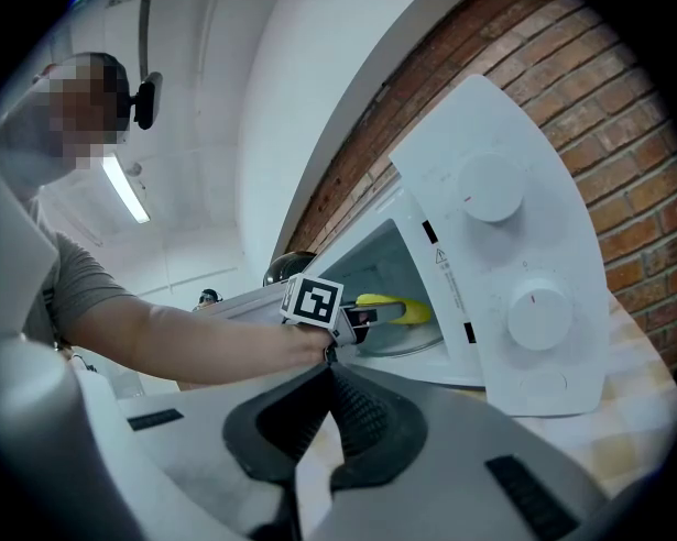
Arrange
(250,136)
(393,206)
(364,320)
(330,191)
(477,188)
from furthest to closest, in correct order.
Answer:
(250,136) > (330,191) > (364,320) > (393,206) > (477,188)

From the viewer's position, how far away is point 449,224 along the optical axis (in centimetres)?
10.2

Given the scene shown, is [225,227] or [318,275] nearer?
[318,275]

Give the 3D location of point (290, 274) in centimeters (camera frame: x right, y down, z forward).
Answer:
(-14.5, 1.1, 48.7)

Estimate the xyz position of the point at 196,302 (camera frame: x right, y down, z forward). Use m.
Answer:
(-2.302, 0.509, 2.172)

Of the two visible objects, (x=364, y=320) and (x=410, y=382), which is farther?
(x=364, y=320)

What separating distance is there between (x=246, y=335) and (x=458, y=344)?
0.260m

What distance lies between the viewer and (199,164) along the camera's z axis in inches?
60.78

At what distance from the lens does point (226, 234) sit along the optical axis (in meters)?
2.787

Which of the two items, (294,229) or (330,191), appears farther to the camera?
(294,229)

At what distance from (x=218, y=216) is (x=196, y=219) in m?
0.404

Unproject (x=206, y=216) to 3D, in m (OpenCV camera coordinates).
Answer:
(-2.329, -0.991, 2.417)

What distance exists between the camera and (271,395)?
0.208ft

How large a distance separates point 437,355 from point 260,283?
2.183 metres

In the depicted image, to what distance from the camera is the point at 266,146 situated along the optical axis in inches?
33.93

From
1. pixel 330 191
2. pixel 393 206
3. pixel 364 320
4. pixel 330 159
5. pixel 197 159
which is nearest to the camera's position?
pixel 393 206

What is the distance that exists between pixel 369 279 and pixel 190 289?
3.052m

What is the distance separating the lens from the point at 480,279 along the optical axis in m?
0.094

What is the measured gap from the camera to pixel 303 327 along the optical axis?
0.762 feet

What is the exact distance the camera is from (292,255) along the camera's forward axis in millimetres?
558

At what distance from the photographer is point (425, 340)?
0.238 m

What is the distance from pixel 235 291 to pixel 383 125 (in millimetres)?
2947

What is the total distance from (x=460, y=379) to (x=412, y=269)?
1.101 ft
